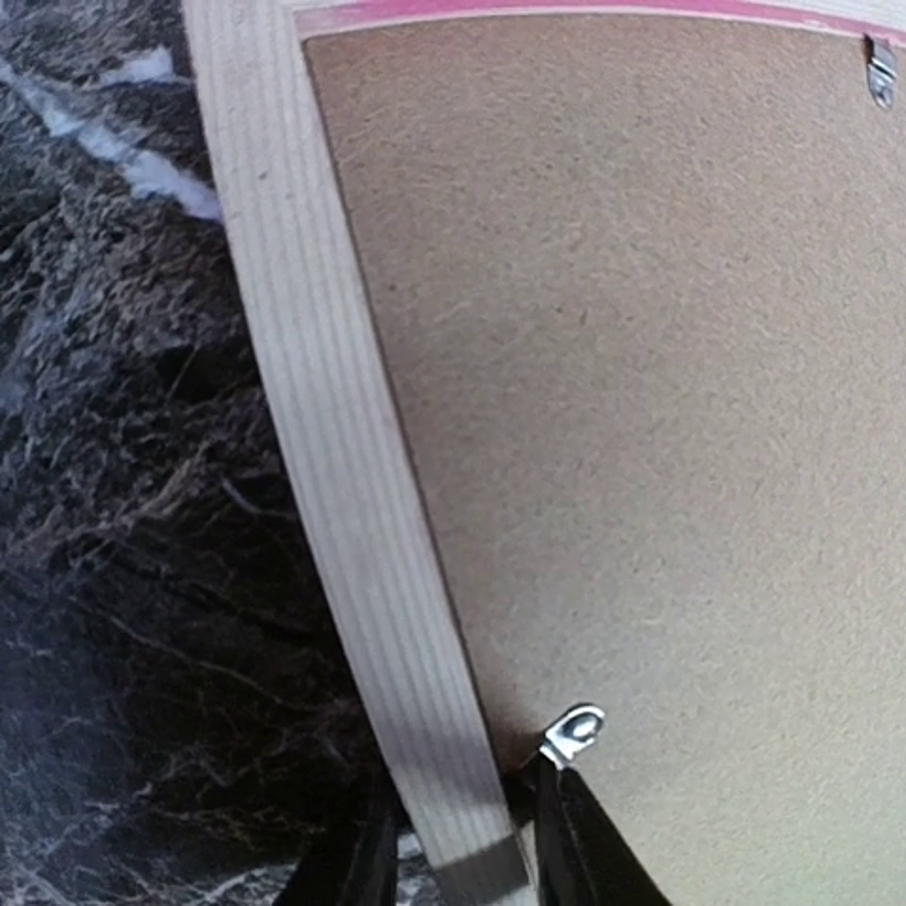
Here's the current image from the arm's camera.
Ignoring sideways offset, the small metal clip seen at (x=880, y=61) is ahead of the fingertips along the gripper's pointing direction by 8.1 cm.
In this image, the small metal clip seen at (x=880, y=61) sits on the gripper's right.
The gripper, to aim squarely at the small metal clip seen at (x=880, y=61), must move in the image up.
